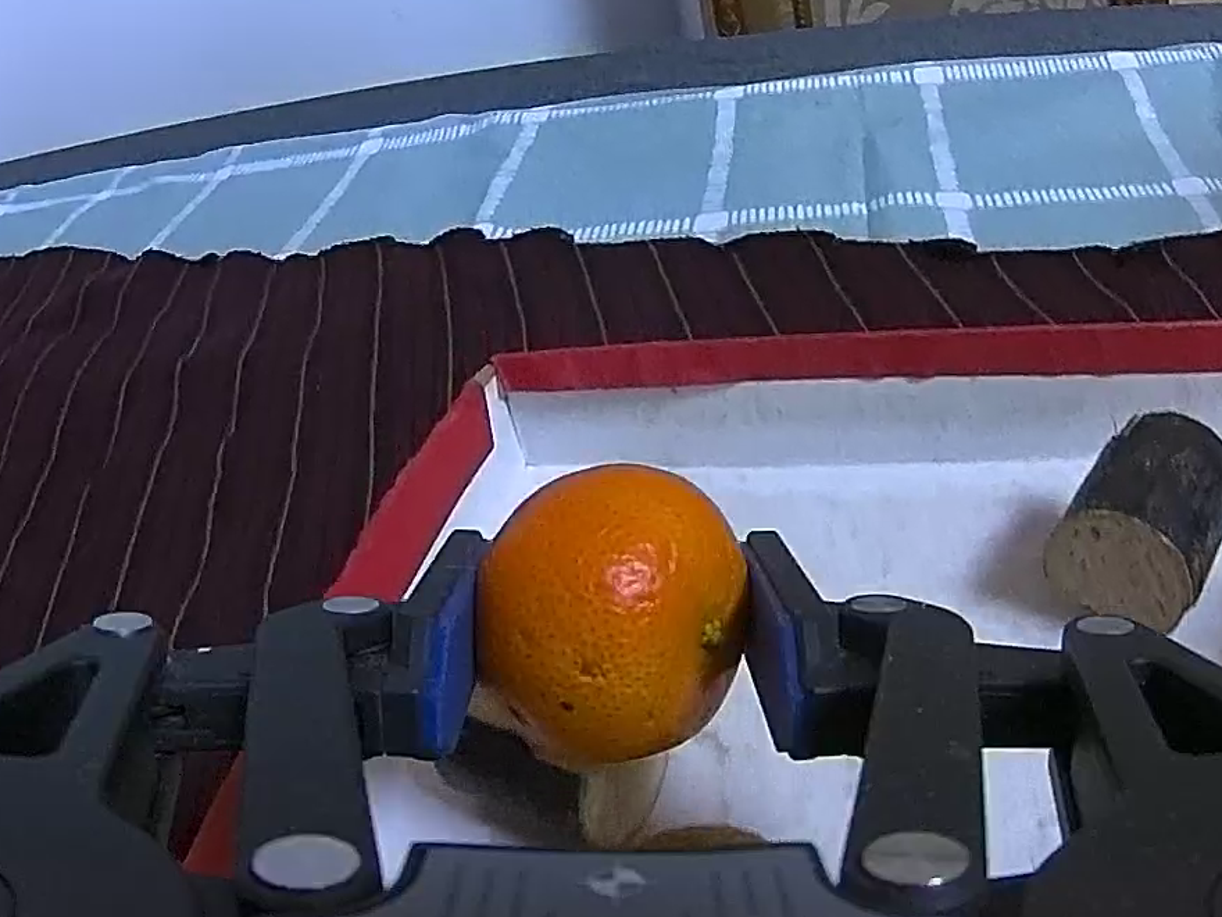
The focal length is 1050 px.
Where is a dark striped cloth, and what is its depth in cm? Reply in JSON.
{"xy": [34, 445], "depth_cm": 32.7}
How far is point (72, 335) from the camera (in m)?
0.390
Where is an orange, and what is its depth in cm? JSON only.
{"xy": [611, 588], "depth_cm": 12.5}
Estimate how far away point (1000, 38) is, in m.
0.467
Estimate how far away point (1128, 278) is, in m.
0.290
